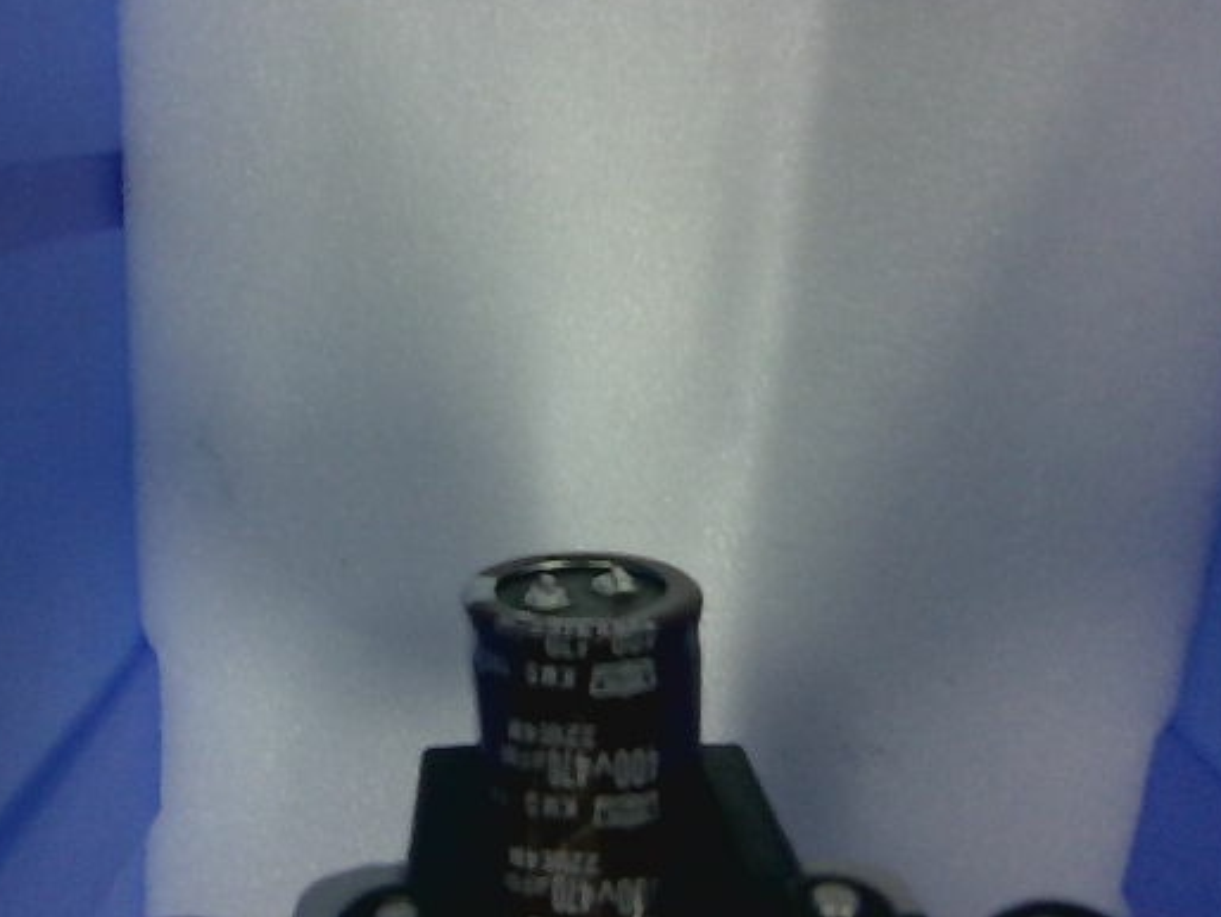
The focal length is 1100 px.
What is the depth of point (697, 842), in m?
0.129
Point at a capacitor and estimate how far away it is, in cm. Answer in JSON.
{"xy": [585, 637], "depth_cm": 12.5}
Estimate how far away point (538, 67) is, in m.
0.178
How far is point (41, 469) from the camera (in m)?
0.169
